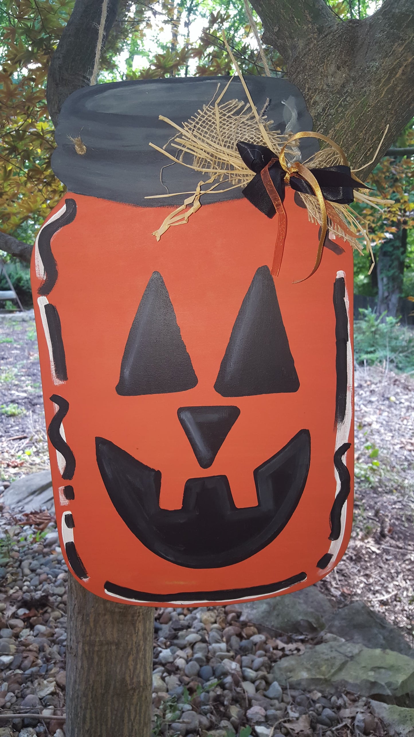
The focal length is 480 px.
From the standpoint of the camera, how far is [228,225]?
26.5 inches

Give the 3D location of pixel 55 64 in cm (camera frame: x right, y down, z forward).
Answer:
(-37, -73, 116)

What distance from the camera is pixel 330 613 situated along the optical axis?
6.81ft

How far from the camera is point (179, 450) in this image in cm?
68

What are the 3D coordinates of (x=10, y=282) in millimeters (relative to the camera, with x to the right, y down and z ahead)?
(-2676, -1170, 6527)

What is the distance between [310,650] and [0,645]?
1.12 metres

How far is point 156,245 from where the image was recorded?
659 mm

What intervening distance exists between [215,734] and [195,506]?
1.17 metres

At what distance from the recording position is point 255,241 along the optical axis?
26.5 inches

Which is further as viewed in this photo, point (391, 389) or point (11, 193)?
point (391, 389)

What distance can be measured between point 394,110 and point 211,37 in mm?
1312

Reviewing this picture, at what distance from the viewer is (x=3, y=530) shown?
8.00 feet

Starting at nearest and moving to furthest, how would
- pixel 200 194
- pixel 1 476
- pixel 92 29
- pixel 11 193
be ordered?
pixel 200 194 → pixel 92 29 → pixel 11 193 → pixel 1 476

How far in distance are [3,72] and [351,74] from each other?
107cm

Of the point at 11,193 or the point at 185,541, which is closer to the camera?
the point at 185,541

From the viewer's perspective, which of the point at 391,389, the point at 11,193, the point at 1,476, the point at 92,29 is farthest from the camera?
the point at 391,389

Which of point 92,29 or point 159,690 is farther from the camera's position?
point 159,690

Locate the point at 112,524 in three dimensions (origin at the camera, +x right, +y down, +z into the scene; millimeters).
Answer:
(-141, 233, 718)

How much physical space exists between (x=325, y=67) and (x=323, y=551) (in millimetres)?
847

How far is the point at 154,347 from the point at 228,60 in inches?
57.7

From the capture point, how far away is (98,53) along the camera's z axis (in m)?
0.71

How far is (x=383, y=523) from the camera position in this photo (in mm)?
2775

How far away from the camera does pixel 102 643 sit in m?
1.11
